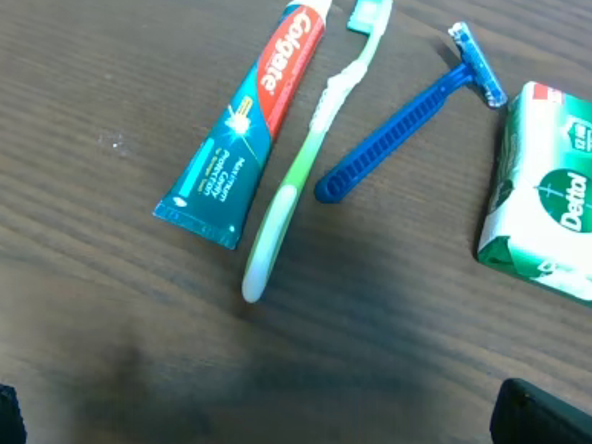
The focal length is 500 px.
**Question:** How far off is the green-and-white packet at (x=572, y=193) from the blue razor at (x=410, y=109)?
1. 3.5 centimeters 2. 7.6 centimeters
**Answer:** 2

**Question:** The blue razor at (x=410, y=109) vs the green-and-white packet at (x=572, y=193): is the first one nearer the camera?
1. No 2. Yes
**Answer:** 1

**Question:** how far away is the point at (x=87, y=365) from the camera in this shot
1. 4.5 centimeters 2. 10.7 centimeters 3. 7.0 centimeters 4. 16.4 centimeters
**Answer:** 4

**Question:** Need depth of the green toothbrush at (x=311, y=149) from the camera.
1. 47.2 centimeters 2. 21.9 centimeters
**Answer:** 2

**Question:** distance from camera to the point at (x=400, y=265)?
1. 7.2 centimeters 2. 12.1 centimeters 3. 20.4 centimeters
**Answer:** 3

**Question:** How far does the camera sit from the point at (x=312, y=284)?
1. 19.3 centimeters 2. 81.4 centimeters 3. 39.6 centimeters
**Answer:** 1

